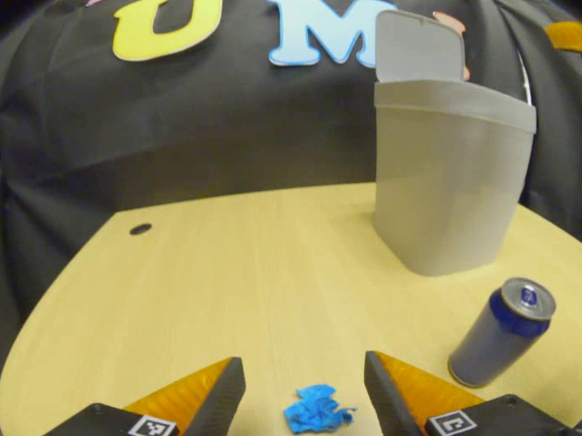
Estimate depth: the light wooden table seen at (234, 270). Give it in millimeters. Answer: Its depth is about 390 millimeters.
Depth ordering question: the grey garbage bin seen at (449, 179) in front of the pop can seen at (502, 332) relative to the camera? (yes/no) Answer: no
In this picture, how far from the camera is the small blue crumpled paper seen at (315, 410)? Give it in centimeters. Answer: Somewhere near 16.4 centimeters.
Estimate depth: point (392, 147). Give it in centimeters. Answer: The camera is 36.7 centimeters from point (392, 147).
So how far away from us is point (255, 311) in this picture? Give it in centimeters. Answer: The camera is 30.2 centimeters from point (255, 311).
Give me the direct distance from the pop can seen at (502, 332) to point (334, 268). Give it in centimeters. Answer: About 26.5 centimeters apart.
